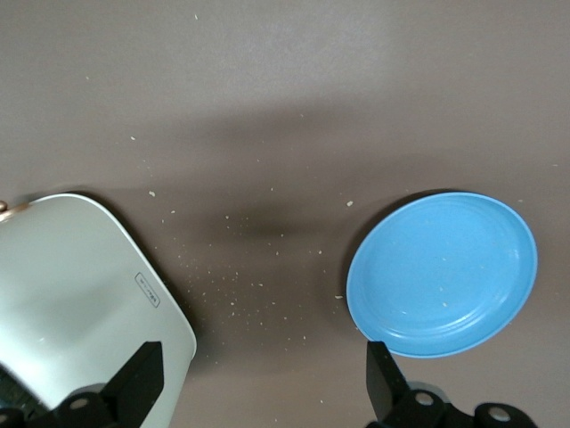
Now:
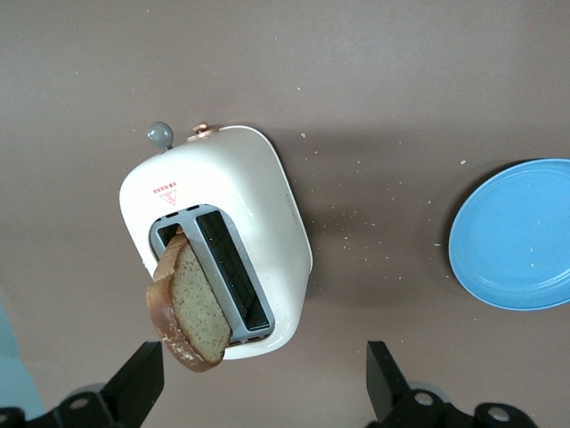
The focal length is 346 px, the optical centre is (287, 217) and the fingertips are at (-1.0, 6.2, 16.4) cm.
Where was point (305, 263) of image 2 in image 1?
[183, 348]
